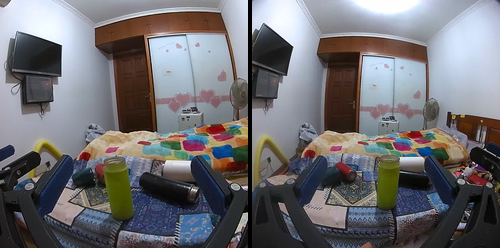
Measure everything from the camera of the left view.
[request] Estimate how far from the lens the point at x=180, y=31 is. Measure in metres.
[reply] ~1.896 metres
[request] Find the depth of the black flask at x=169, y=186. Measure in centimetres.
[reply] ~38.2 centimetres
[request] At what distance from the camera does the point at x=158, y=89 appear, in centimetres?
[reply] ~229.1 centimetres
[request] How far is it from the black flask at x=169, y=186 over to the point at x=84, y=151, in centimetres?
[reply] ~78.4 centimetres
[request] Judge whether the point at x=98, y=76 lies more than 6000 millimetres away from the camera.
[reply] no
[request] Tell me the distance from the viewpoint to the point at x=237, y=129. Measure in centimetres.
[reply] ~88.9 centimetres
